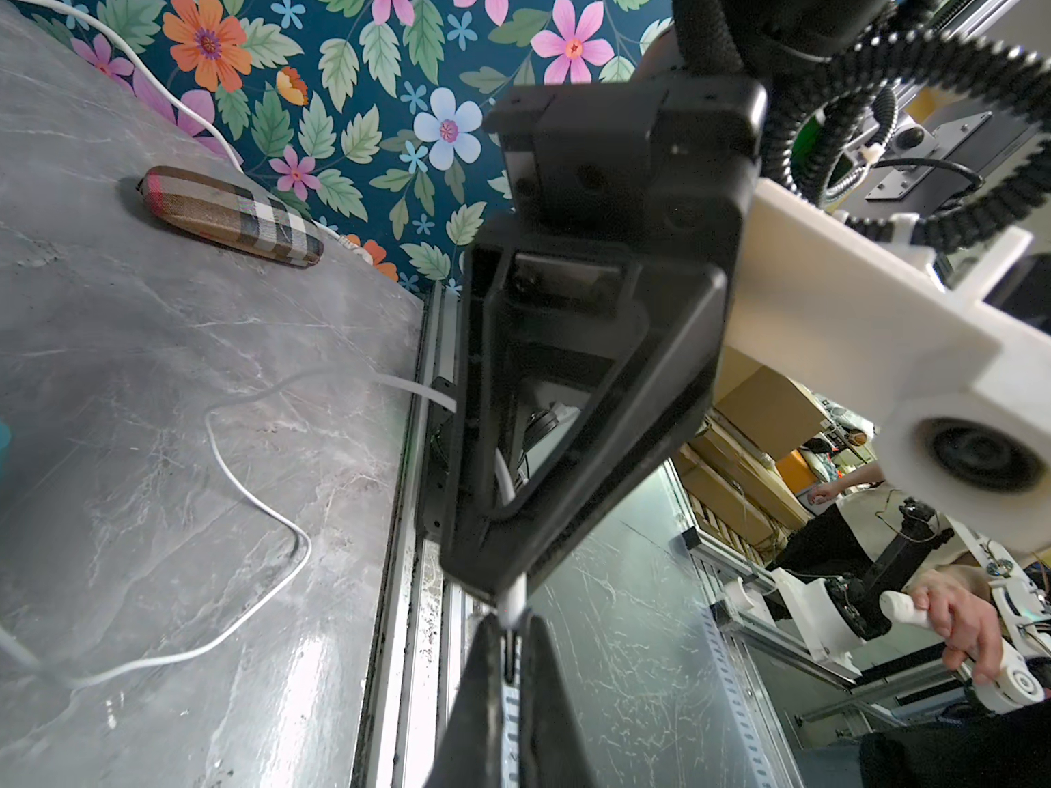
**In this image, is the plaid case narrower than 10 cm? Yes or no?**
Yes.

